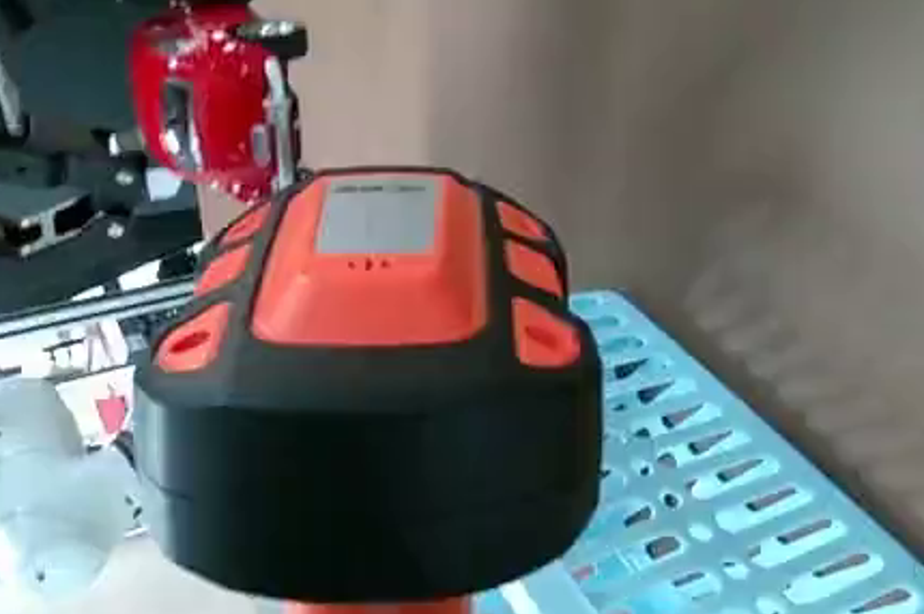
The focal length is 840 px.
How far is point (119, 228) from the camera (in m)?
0.354
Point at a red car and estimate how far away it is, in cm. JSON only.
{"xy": [207, 63], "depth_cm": 28.6}
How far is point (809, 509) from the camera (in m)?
0.355
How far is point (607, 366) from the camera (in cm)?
42.5
